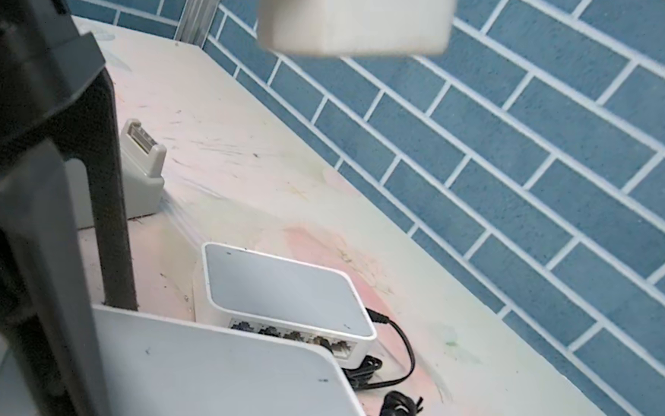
I want to know how far the spot at pixel [48, 65] is from the camera. [cm] Answer: I'd say 9.0 centimeters.
Now find how far the spot at pixel [47, 322] is from the spot at pixel [239, 159]. [cm] Answer: Just about 46.6 centimeters.
Could you work out the distance between the spot at pixel [462, 252] and the spot at pixel [48, 65]? [cm] Answer: They're about 55.6 centimeters apart.
which is deeper the spot at pixel [474, 286] or the spot at pixel [397, 294] Answer: The farther one is the spot at pixel [474, 286].
From this vantage point, how far off is the spot at pixel [239, 159]? [cm] Answer: Roughly 52.2 centimeters from the viewpoint.
How far back from the lens is the spot at pixel [47, 322]? [cm] Answer: Around 6.3 centimeters.
